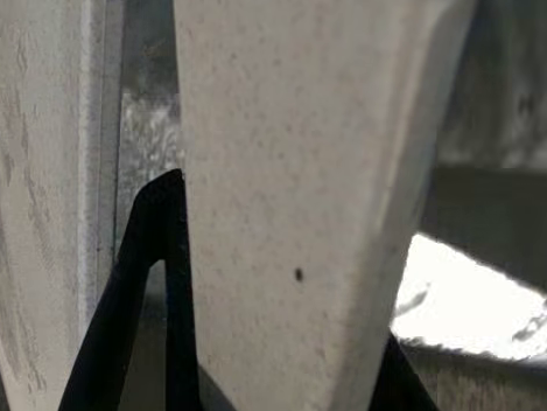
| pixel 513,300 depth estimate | 43.3 centimetres |
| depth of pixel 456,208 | 43.8 centimetres |
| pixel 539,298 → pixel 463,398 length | 6.7 centimetres |
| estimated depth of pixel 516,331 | 43.4 centimetres |
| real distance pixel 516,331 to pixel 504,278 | 2.9 centimetres |
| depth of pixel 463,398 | 41.9 centimetres |
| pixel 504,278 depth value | 43.3 centimetres |
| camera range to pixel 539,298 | 42.8 centimetres |
